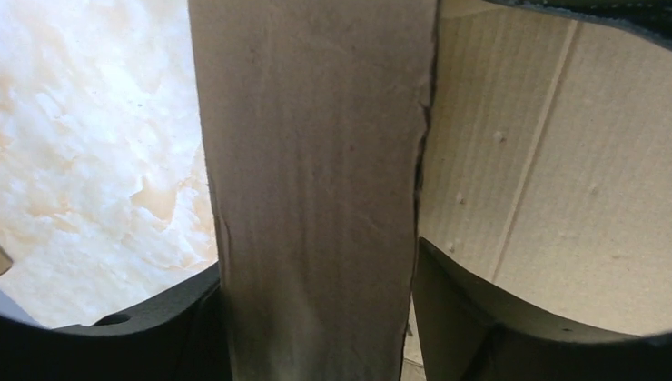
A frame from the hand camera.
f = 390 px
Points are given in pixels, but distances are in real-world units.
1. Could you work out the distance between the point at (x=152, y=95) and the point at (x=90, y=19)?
0.042 metres.
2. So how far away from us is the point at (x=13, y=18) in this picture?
0.199 metres.
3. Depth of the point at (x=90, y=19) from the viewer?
0.183 metres.
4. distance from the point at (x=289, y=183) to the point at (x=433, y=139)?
0.092 metres.
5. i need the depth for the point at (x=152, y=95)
0.197 metres.
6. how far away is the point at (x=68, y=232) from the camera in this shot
0.302 metres.
